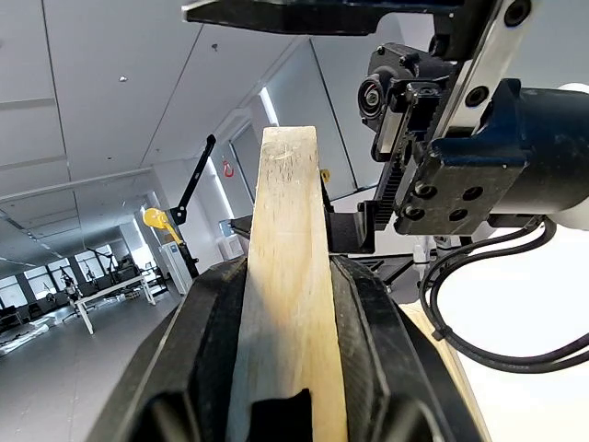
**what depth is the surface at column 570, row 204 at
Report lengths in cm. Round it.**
13 centimeters

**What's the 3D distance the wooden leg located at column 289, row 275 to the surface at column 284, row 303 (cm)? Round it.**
1 centimeter

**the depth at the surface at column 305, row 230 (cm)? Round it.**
10 centimeters

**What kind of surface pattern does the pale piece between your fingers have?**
It has a natural wood grain with a few darker marks near the top.

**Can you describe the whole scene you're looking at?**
My black gripper fingers are around a pale wooden piece in the middle of the view, and other dark robotic hardware with black cables is on the right. Behind them is a large indoor room with a grey floor, a white ceiling and windows at the far end. A white-topped table and a black and yellow arm-like object are visible on the left.

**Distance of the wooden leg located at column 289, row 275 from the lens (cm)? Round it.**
9 centimeters

